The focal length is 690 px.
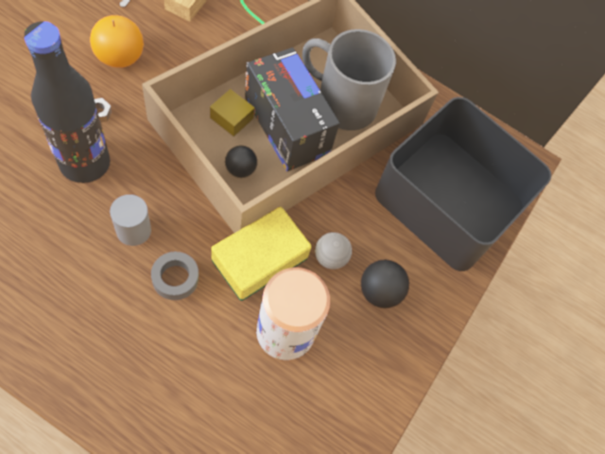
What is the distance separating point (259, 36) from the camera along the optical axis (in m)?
0.88

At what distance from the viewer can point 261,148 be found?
881 millimetres

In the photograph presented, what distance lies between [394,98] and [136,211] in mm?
384

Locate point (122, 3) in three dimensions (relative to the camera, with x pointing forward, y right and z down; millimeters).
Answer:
(949, -243, -303)

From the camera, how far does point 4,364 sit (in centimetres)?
74.0

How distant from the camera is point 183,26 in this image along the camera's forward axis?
0.95 meters

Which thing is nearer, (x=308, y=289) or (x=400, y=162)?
(x=308, y=289)

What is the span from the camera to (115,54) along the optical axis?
0.87m

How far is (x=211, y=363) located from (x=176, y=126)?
27.0 cm

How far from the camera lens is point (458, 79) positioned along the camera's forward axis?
4.625 ft

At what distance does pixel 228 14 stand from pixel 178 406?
536mm

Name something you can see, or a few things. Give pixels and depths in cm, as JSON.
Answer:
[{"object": "box", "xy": [290, 109], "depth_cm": 82.1}, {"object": "sponge", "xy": [260, 253], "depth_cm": 78.3}, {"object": "ball", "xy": [241, 161], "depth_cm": 82.7}]

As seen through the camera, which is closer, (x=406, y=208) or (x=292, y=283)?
(x=292, y=283)

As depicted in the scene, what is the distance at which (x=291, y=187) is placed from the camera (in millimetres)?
799

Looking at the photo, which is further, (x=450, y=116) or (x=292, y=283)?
(x=450, y=116)

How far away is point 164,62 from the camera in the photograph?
92.1 cm

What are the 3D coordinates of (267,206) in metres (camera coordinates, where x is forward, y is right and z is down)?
(0.799, -0.040, -0.023)

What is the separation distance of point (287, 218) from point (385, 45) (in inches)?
9.77
